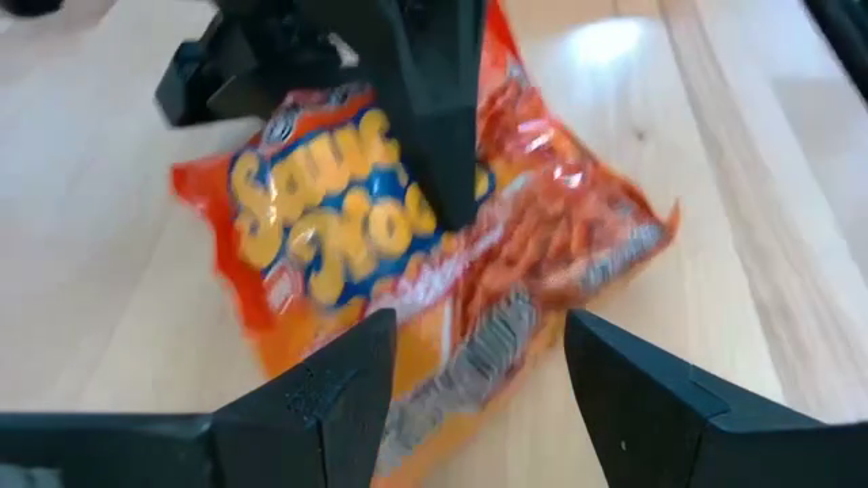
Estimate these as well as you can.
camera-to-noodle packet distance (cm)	11
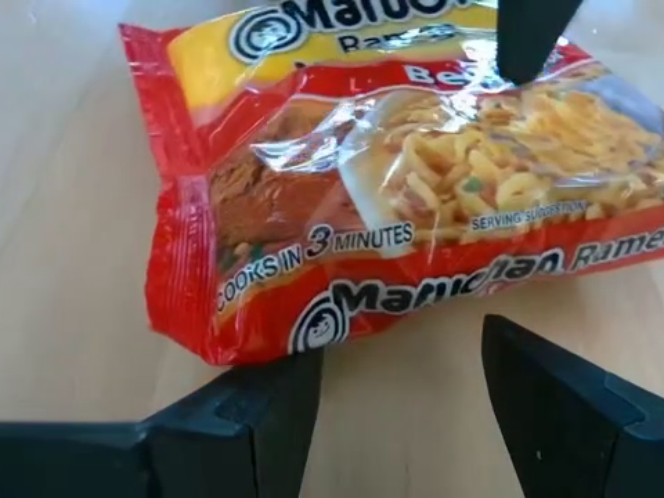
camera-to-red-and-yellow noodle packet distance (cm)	9
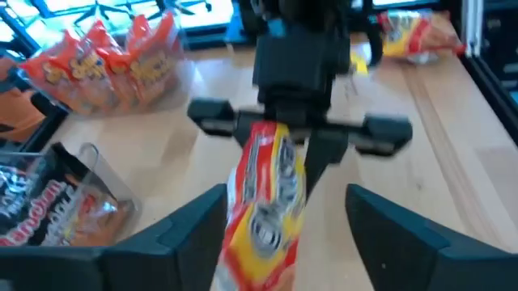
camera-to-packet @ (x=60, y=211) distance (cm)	27
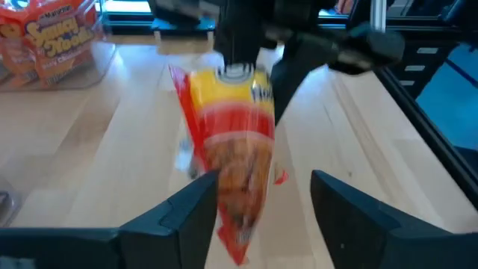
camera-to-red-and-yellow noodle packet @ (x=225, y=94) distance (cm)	13
